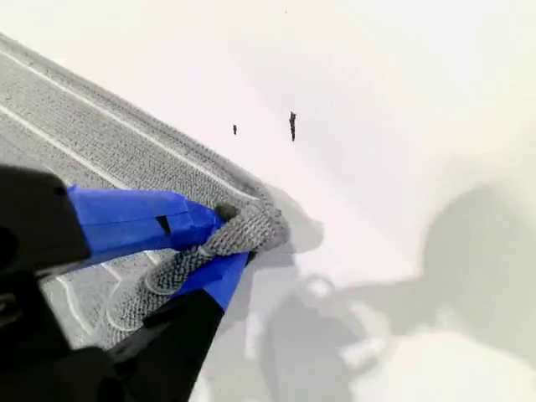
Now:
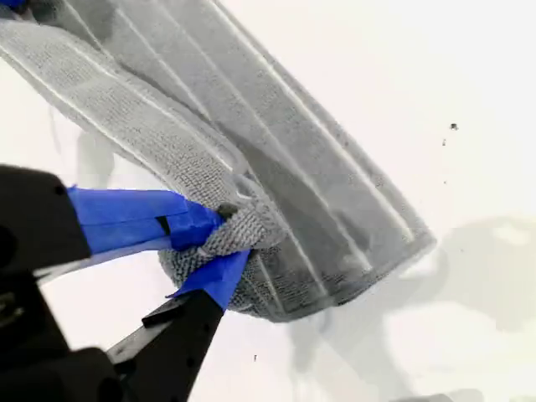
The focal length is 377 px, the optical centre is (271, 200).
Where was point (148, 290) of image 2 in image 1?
out of view
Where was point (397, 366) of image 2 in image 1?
out of view
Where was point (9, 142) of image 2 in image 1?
out of view
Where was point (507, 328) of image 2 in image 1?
out of view
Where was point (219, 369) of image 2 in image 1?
out of view
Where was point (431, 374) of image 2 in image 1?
out of view
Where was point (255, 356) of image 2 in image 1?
out of view
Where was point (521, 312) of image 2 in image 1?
out of view
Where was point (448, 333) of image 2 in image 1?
out of view
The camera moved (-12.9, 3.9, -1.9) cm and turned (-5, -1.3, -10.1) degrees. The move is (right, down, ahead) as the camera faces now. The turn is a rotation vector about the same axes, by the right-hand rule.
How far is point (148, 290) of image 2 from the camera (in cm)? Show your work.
Same point in image 1: out of view, so can't triangulate
Estimated depth ≈ 31.0 cm
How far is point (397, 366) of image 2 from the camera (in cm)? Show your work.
Same point in image 1: out of view, so can't triangulate
Estimated depth ≈ 22.7 cm
